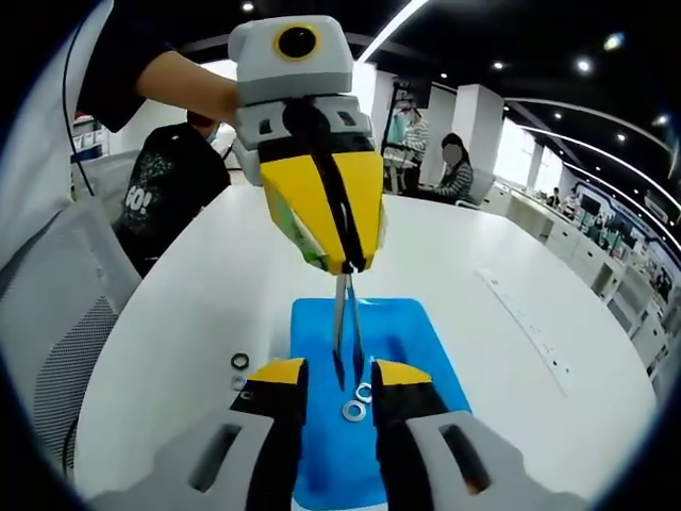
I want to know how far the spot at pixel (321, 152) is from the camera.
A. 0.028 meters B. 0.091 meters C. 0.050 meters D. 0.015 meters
B. 0.091 meters
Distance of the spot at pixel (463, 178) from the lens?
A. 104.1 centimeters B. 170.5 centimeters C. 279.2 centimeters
B. 170.5 centimeters
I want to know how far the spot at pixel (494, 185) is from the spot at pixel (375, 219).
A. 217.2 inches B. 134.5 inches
B. 134.5 inches
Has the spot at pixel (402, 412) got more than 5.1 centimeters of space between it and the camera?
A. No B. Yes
B. Yes
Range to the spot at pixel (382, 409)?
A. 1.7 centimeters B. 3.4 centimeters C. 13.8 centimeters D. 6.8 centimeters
D. 6.8 centimeters
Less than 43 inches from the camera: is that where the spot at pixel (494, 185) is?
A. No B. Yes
A. No
